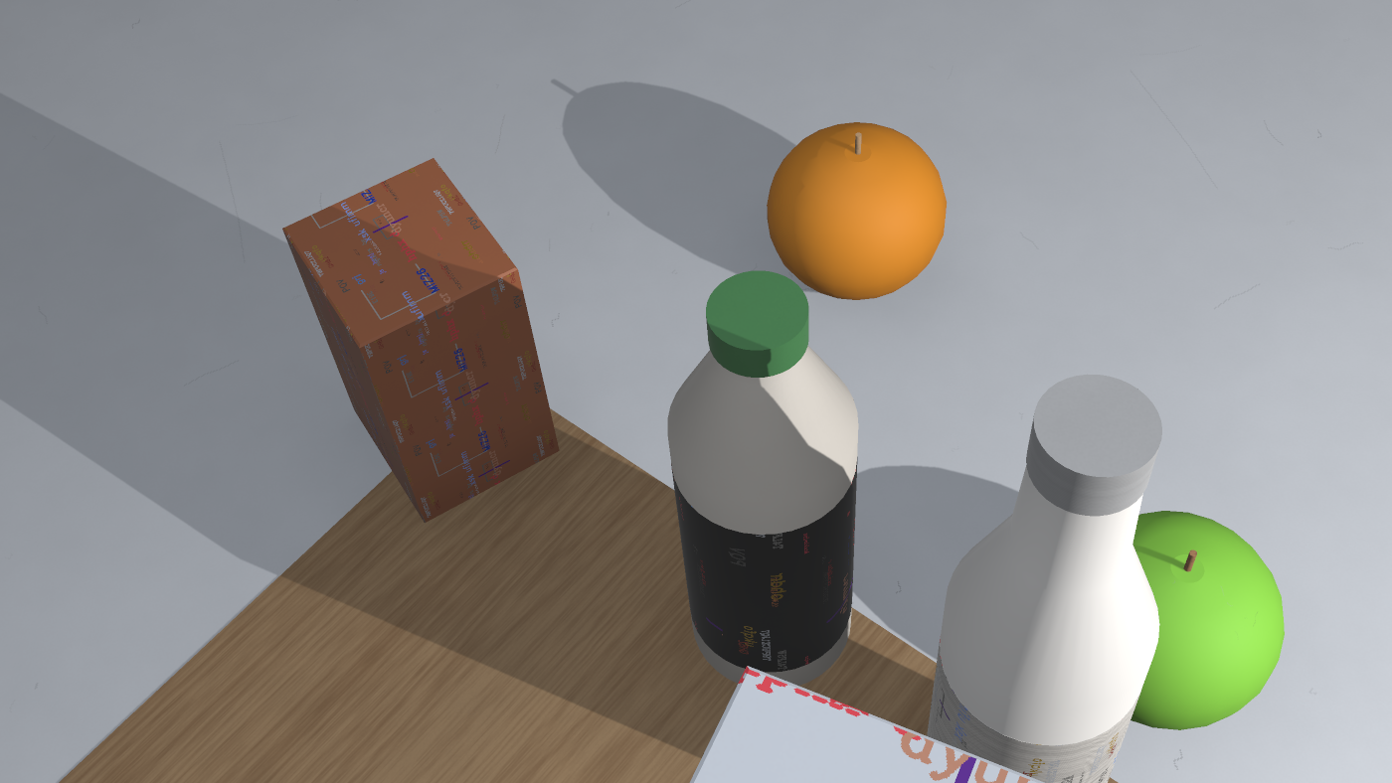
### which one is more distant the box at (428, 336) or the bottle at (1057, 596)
The box

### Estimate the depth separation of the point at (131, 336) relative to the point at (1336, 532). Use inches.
3.8 inches

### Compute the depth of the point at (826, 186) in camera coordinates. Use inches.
25.8 inches

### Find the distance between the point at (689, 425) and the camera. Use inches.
19.5 inches

